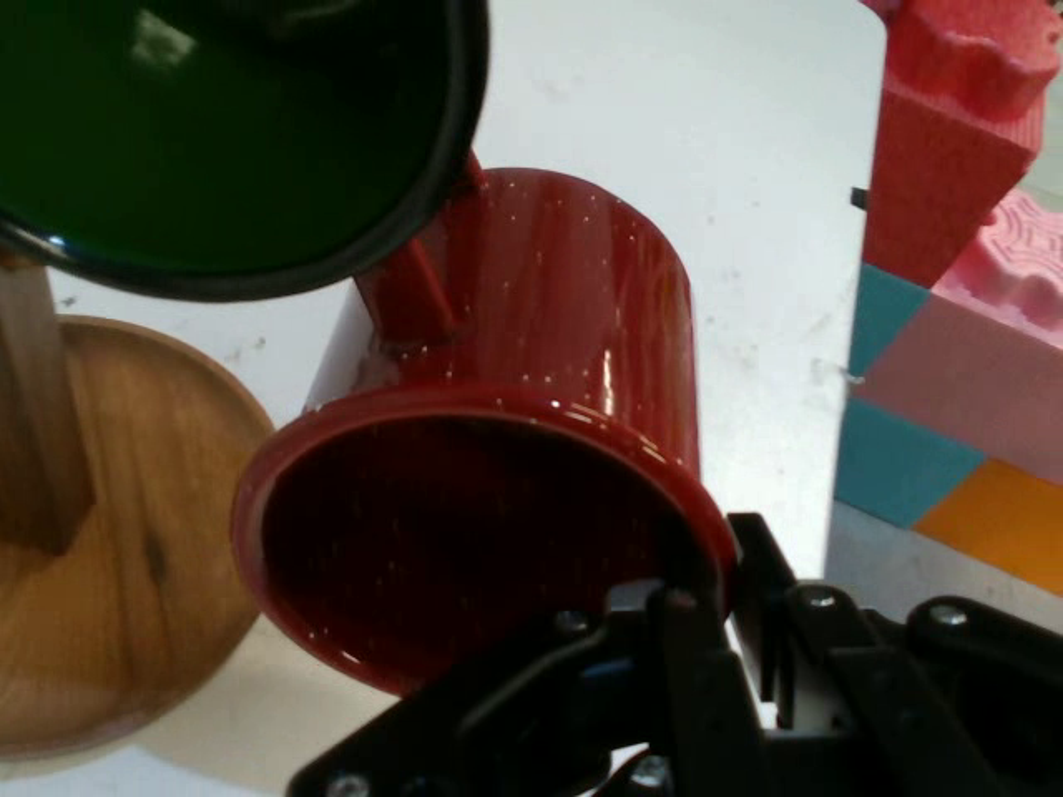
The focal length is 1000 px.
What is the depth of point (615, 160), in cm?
49.2
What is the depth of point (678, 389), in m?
0.18
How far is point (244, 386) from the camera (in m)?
0.37
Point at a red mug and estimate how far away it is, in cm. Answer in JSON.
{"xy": [482, 469], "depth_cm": 23.1}
